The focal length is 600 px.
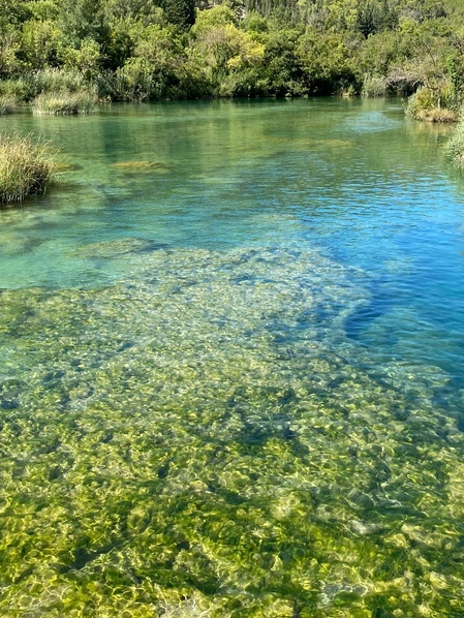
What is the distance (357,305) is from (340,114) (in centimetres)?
4826

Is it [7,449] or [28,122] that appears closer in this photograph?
[7,449]

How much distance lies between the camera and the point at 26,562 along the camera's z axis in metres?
4.73

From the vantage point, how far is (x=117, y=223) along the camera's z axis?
16.8 m

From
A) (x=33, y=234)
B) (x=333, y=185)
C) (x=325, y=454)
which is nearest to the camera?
(x=325, y=454)

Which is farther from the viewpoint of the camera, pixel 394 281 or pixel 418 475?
pixel 394 281

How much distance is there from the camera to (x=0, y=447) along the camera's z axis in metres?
6.25

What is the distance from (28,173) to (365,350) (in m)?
13.9

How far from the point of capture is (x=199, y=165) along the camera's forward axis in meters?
26.8

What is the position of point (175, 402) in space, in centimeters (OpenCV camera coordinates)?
(-66, 111, 712)

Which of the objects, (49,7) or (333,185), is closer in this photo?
(333,185)

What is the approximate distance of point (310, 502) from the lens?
5.37 metres

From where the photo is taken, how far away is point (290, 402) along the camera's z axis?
23.5 ft

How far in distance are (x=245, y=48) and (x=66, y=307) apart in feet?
244

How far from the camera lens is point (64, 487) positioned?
5.66 metres

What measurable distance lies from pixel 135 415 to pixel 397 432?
9.61ft

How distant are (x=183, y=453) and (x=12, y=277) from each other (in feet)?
23.6

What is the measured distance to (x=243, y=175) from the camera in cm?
2471

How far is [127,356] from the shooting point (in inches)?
328

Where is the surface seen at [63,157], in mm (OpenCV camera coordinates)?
(-7321, -6578, 27498)

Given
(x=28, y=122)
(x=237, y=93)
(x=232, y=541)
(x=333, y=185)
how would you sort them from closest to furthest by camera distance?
(x=232, y=541) → (x=333, y=185) → (x=28, y=122) → (x=237, y=93)

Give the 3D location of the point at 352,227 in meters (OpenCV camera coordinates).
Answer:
(3.32, -2.20, 16.46)

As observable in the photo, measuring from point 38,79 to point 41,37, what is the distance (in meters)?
12.7
